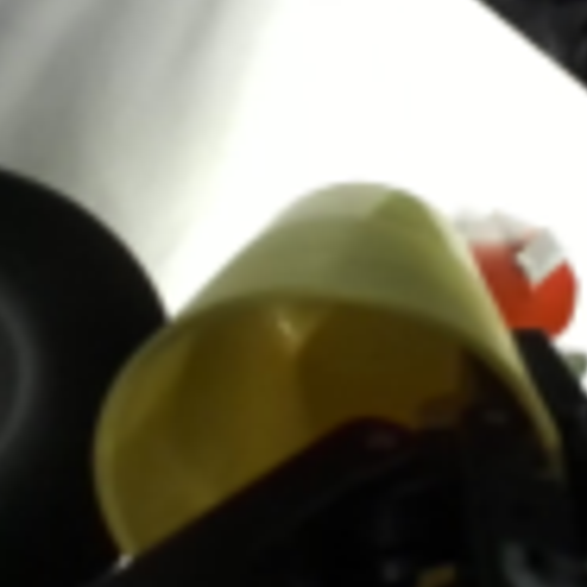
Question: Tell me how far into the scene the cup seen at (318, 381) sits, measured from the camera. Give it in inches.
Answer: 7.7

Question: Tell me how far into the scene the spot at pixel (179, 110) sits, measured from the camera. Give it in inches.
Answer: 13.9

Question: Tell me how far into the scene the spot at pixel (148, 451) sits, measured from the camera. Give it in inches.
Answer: 5.8

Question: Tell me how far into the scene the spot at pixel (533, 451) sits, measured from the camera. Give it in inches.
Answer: 4.0

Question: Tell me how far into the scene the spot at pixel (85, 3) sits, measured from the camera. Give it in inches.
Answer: 12.8

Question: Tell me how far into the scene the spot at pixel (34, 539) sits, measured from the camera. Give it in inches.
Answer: 12.2

